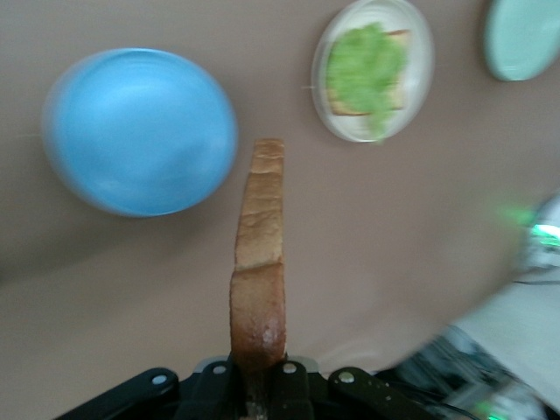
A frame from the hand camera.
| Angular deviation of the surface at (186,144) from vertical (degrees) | 88° |
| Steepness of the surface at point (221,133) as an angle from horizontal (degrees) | 24° |
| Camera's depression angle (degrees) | 56° |
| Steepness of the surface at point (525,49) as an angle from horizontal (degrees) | 12° |
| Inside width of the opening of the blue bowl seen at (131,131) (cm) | 19 centimetres |
